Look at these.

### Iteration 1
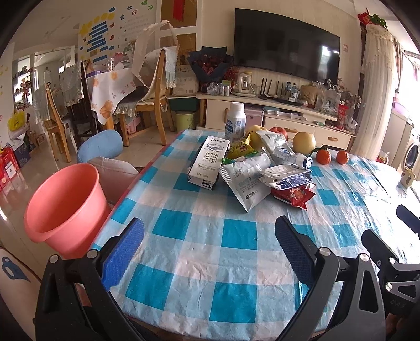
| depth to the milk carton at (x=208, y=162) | 33 cm |
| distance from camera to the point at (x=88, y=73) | 84 cm |
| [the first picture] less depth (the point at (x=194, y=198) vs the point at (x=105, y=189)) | the point at (x=194, y=198) |
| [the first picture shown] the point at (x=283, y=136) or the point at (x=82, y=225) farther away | the point at (x=283, y=136) |

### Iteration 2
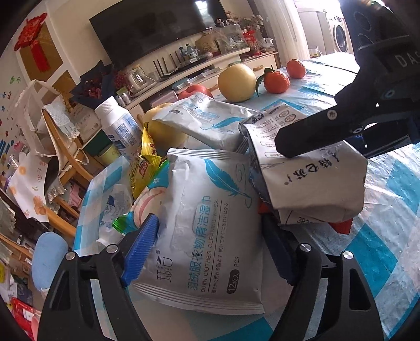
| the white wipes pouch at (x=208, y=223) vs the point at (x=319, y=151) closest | the point at (x=319, y=151) |
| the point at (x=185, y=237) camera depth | 10 cm |

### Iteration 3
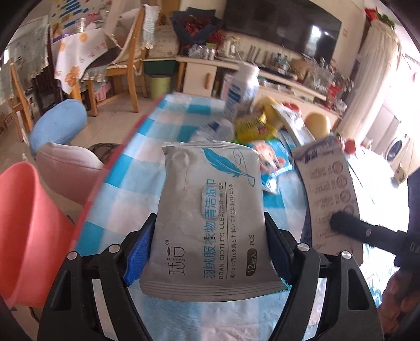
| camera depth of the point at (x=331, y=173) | 12 cm |

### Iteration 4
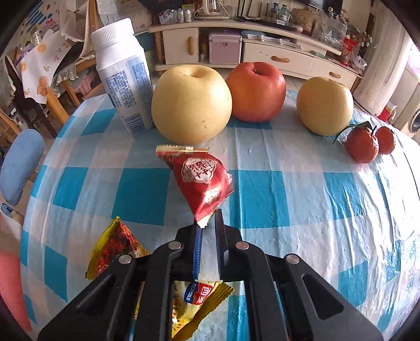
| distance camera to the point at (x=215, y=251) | 12 cm |
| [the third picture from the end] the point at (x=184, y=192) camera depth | 12 cm |
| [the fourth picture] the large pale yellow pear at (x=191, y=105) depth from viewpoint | 12 cm |
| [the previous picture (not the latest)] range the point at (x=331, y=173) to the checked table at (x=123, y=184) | 23 cm |
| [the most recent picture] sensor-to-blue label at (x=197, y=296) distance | 8 cm |
